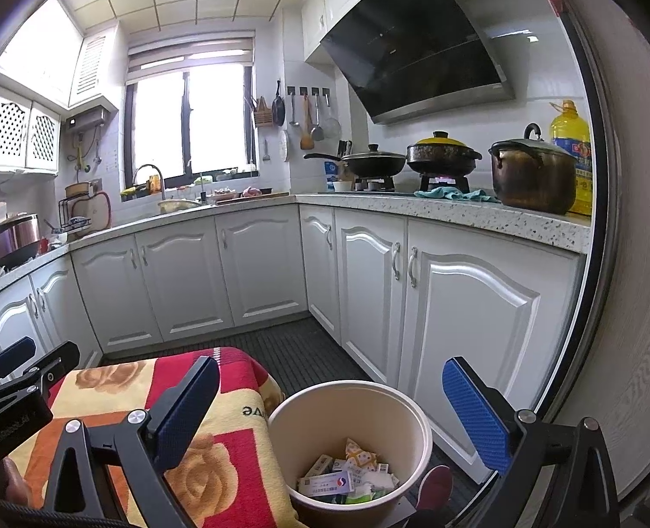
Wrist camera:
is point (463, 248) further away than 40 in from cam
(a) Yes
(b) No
b
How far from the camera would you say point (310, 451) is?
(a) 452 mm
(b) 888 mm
a
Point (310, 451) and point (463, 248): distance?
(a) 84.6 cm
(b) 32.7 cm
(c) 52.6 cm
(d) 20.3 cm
c
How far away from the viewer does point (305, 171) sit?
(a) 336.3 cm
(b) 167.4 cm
b
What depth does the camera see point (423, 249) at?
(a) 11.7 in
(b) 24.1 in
b
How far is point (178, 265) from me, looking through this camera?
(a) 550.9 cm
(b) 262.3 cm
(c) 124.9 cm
c
